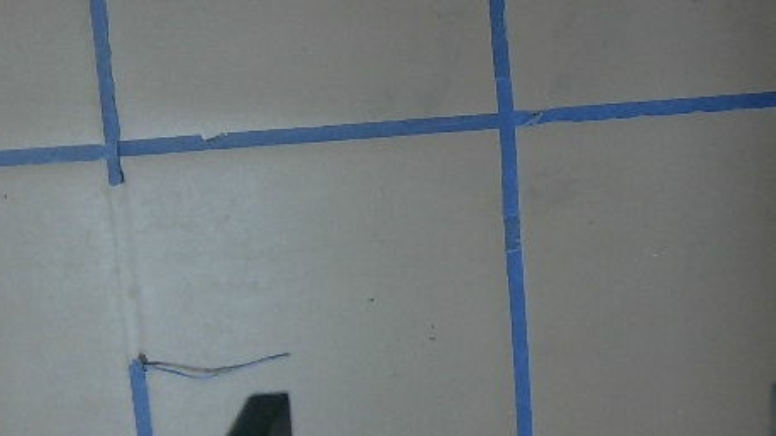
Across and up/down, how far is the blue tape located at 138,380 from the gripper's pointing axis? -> 229 millimetres to the left / 145 millimetres down
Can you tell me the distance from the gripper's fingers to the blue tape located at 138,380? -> 431 millimetres
